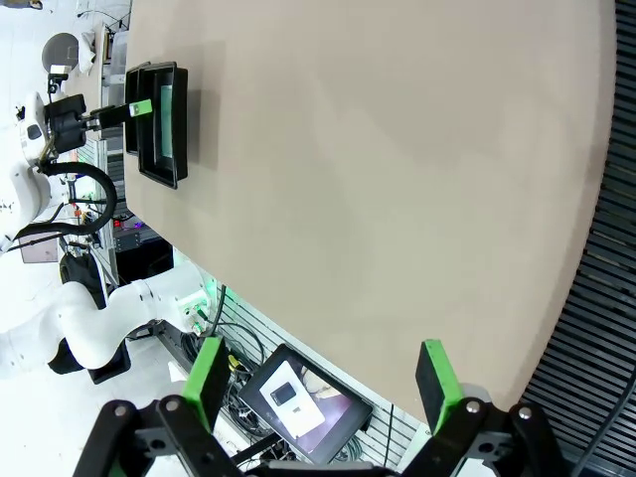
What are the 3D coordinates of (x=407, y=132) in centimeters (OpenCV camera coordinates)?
(8.0, -10.3, 29.8)

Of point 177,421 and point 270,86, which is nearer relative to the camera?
point 177,421

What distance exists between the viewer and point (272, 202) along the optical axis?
44.3cm

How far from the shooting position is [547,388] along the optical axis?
237 millimetres

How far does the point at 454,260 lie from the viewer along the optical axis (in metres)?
0.30

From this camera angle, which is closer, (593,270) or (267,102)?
(593,270)

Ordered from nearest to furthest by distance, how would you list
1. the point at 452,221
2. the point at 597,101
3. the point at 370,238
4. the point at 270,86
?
the point at 597,101 < the point at 452,221 < the point at 370,238 < the point at 270,86

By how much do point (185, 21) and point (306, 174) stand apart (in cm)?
38.4

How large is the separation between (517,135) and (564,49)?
0.270 ft

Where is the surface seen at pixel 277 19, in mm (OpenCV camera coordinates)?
(-47, -274, 362)

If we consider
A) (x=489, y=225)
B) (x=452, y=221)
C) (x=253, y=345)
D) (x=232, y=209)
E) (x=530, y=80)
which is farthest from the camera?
(x=253, y=345)

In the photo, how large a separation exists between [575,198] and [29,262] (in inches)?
130.76

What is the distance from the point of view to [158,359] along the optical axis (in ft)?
10.19

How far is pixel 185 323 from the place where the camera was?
886mm

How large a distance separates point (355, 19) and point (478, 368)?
0.36 metres

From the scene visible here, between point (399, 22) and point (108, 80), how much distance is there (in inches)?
66.43

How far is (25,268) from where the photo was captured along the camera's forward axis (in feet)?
7.49

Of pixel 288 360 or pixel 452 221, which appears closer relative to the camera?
pixel 452 221

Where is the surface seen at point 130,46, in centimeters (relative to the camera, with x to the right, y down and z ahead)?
(-44.3, -48.1, 66.6)

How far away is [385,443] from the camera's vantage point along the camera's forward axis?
607 mm

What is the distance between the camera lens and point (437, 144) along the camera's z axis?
28.2 cm

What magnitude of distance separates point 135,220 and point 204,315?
1.29m

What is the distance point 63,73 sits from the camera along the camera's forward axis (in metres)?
0.42
